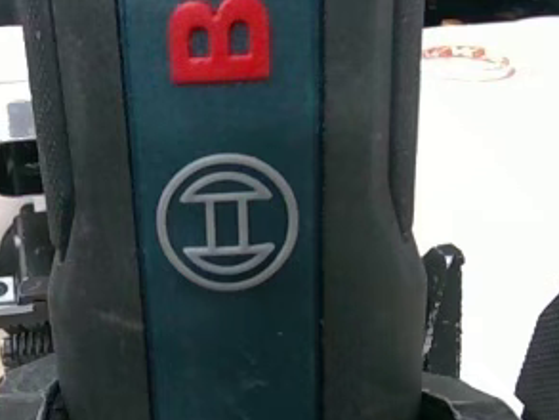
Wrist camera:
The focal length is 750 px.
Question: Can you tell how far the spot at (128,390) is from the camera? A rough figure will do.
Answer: 3 inches

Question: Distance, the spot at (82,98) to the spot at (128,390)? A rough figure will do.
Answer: 1 inch

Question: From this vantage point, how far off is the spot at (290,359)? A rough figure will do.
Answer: 3 inches

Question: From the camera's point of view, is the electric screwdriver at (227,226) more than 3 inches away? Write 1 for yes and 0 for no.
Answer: 0

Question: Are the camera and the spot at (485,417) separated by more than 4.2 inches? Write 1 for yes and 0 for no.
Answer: 0

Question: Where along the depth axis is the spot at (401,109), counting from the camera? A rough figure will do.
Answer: 3 inches

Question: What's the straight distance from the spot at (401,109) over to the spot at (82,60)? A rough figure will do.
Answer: 1 inch

